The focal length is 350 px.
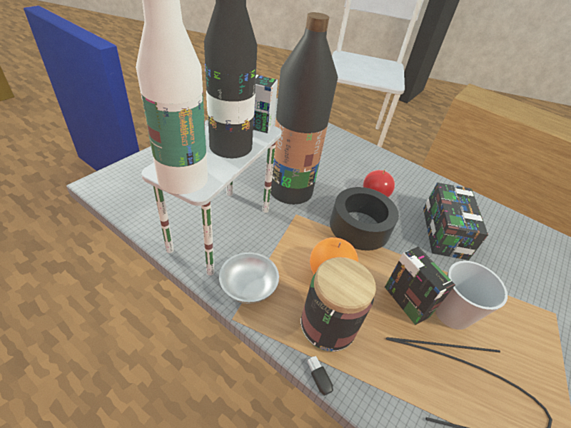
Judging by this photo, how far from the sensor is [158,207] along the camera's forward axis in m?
0.482

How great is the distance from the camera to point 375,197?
63.0cm

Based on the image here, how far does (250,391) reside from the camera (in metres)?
1.165

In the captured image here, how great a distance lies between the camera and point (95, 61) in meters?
1.268

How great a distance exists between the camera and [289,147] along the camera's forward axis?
57.7cm

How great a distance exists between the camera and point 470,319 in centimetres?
47.9

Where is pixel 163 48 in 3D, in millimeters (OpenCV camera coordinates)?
(-106, -144, 306)

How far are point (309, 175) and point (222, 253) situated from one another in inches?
8.01

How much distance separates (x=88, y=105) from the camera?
1489mm

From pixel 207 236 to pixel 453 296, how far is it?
1.111ft

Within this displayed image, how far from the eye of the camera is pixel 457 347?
19.18 inches

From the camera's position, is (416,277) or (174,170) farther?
(416,277)

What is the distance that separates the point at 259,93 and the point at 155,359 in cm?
106.0

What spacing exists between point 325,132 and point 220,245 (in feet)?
0.832

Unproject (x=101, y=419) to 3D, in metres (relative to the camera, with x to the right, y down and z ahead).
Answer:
(-0.556, 0.621, 1.063)

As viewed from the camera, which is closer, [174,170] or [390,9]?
[174,170]

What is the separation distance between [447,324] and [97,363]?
1.142m

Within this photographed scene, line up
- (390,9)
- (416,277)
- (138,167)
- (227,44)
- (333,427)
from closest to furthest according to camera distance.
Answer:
1. (227,44)
2. (416,277)
3. (138,167)
4. (333,427)
5. (390,9)

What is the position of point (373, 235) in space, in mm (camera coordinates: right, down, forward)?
(143, 34, 571)

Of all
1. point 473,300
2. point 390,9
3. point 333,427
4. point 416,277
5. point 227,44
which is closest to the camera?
point 227,44

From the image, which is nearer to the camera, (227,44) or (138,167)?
(227,44)

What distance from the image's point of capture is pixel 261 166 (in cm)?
73.5

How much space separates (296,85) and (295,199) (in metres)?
0.217
